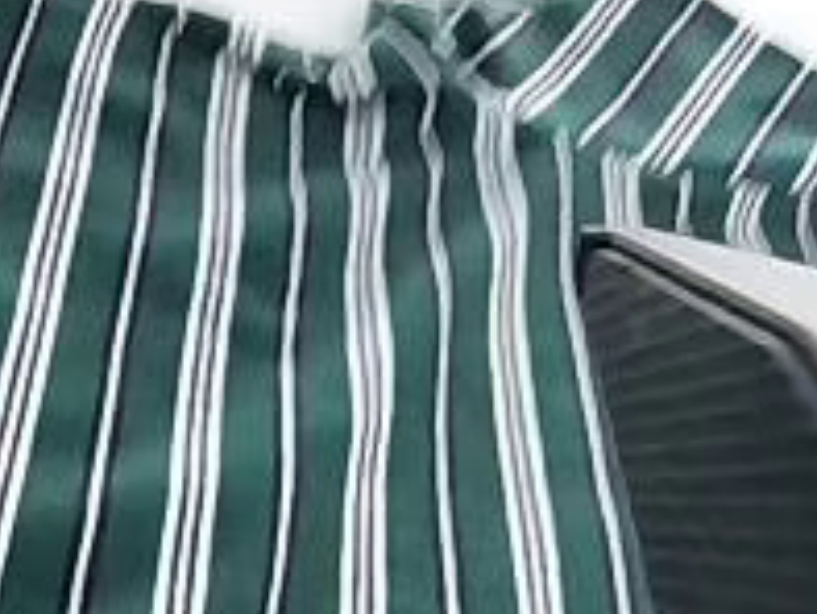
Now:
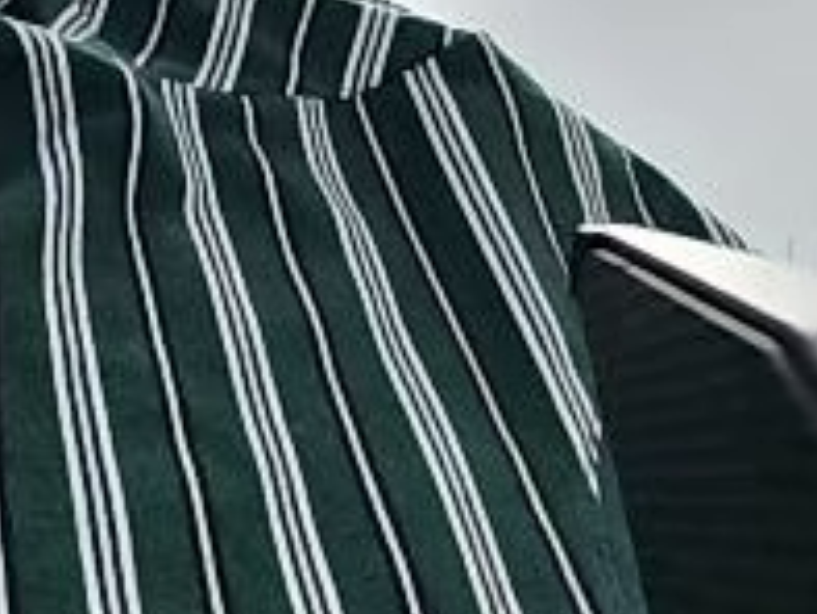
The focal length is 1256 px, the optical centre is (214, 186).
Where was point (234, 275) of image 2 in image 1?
hidden
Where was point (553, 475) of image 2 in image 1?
out of view
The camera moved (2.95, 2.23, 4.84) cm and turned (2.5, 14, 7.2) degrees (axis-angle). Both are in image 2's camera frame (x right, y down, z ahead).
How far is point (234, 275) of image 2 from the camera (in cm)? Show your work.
Match in image 1: hidden, so can't triangulate
Depth: about 26.4 cm
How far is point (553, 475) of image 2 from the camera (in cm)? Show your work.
Match in image 1: out of view, so can't triangulate
Depth: about 25.2 cm
